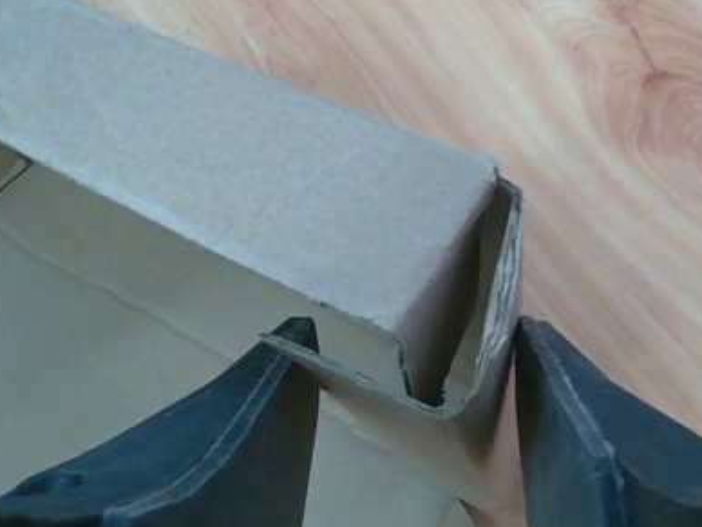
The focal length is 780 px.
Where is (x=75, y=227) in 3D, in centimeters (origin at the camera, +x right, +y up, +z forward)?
(-9.3, 1.2, 27.2)

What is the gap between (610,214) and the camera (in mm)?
243

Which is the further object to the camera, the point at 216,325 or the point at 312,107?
the point at 216,325

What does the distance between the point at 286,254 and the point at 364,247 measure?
0.033 ft

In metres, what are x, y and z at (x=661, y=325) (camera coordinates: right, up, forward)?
(0.094, -0.019, 0.228)

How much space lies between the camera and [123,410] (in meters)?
0.249

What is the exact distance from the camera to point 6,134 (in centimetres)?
11.6

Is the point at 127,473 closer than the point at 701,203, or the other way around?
the point at 127,473

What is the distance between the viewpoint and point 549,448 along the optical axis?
10.7 cm

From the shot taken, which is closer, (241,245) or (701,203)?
(241,245)

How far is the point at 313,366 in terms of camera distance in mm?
134

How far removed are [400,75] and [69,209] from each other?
12.4 centimetres

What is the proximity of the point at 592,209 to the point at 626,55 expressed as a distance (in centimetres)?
6.1

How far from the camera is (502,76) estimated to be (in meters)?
0.268

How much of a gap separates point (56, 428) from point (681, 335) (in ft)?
0.637

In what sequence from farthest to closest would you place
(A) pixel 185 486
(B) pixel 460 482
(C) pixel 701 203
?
(C) pixel 701 203 > (B) pixel 460 482 > (A) pixel 185 486

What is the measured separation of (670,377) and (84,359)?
0.600 feet

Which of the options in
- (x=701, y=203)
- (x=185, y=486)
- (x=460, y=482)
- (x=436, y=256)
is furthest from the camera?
(x=701, y=203)

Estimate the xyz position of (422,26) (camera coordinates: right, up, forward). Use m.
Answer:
(0.027, 0.087, 0.282)

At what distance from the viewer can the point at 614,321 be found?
0.758 ft

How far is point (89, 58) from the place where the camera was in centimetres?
12.2

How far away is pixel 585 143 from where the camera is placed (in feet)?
0.832

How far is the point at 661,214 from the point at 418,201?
0.163 metres
